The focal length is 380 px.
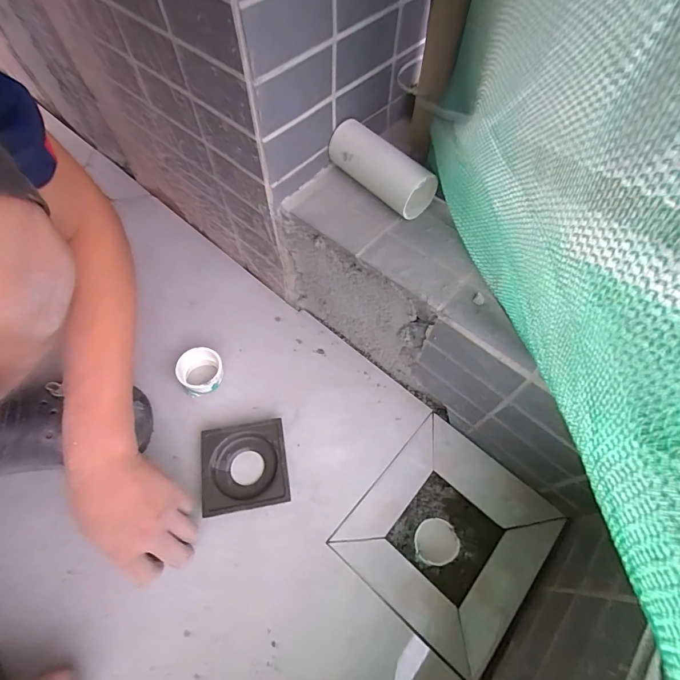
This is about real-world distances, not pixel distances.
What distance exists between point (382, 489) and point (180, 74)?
19.26 inches

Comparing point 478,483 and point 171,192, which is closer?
point 478,483

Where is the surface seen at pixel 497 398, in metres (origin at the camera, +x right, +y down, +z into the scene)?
(0.159, 0.059, 0.387)

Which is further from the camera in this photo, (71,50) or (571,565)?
(71,50)

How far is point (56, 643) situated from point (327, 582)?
0.279 m

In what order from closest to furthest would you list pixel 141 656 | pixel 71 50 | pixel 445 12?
pixel 445 12
pixel 141 656
pixel 71 50

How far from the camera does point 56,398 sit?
0.454 metres

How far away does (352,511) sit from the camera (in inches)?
17.75

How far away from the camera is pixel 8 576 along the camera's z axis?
0.423 meters

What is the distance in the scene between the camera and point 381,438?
49.6cm

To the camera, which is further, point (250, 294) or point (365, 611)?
point (250, 294)

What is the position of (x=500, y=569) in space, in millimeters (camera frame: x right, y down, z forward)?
(180, 257, 429)

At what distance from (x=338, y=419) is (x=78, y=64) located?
0.593 m

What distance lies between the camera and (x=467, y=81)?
0.347m

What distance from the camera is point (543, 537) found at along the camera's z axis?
17.12 inches

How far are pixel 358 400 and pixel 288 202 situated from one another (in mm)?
265

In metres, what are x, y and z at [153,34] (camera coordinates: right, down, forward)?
(-0.170, -0.279, 0.349)

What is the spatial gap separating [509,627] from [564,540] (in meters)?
0.109

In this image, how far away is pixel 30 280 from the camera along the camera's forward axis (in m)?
0.185

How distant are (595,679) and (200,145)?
23.32 inches

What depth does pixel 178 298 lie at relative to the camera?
0.589m

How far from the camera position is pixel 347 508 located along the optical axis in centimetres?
45.2

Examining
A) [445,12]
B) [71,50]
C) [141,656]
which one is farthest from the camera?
[71,50]
